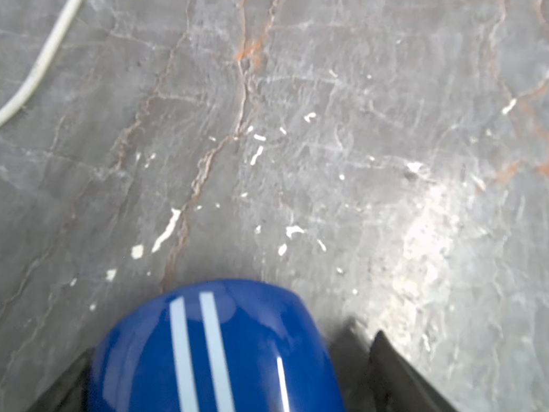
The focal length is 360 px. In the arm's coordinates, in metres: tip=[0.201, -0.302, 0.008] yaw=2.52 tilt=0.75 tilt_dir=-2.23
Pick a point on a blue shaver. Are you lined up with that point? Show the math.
Blue shaver: pixel (216, 391)
Where the gripper would land if it went straight down: (237, 362)
Offset right in the picture ≈ -0.004 m
Offset up in the picture ≈ 0.001 m
Picture right, in the arm's axes = (cos(yaw), sin(yaw)) = (cos(2.52), sin(2.52)) = (-0.813, 0.582)
Picture up, in the arm's axes = (-sin(yaw), cos(yaw)) = (-0.582, -0.813)
Move = offset right × picture right + offset up × picture up = -0.004 × (-0.813, 0.582) + 0.001 × (-0.582, -0.813) = (0.003, -0.003) m
Goal = tip + move = (0.201, -0.302) + (0.003, -0.003) = (0.204, -0.305) m
Distance to move = √(0.003² + (-0.003)²) = 0.004 m
Lined up (within 0.02 m)? 0.004 < 0.02, so yes
